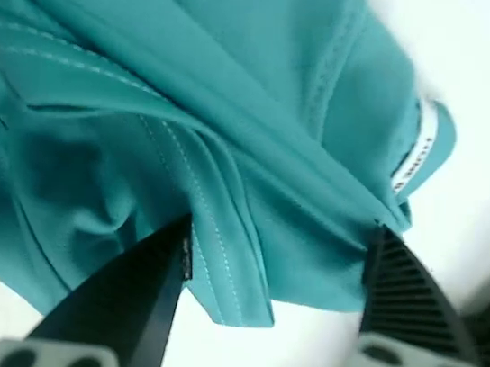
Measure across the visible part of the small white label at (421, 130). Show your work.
Physical span ≈ 2.9 cm
Endpoints: (404, 187), (432, 99)
Span in the image = √((432 − 404)² + (187 − 99)²) = 92 px
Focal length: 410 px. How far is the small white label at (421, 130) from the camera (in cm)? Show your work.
Distance = focal length × physical span ÷ span in the image = 410 × 2.9 ÷ 92 = 12.9 cm
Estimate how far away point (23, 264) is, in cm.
13.0
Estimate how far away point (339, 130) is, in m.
0.13
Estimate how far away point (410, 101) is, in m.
0.12
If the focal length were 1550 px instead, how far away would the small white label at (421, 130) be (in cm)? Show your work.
Distance = focal length × physical span ÷ span in the image = 1550 × 2.9 ÷ 92 = 48.9 cm
